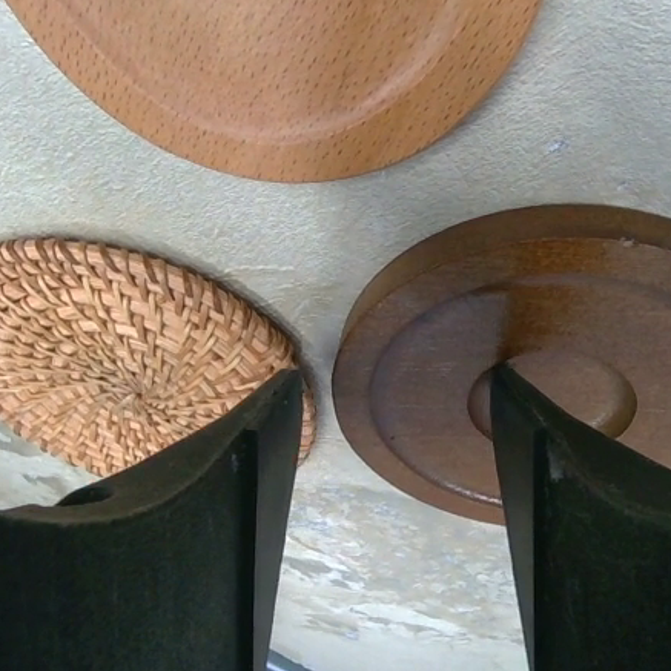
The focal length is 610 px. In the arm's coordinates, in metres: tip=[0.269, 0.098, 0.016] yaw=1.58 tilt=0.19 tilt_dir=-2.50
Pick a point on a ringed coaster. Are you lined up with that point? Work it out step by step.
Ringed coaster: at (630, 315)
Spot straight below the gripper: (395, 379)
Gap right in the image ≈ 0.050 m
Gap up in the image ≈ 0.029 m
Image right, in the arm's axes = (cos(yaw), sin(yaw)) = (cos(1.58), sin(1.58)) = (-0.009, 1.000)
Image up, in the arm's axes = (-sin(yaw), cos(yaw)) = (-1.000, -0.009)
Move = gap right * image right + gap up * image up = 0.050 * (-0.009, 1.000) + 0.029 * (-1.000, -0.009) = (-0.029, 0.050) m
Target = tip + move = (0.269, 0.098) + (-0.029, 0.050) = (0.240, 0.148) m
Distance to move = sqrt((-0.029)^2 + 0.050^2) = 0.058 m
Lined up (within 0.02 m)? 0.058 >= 0.02, so no
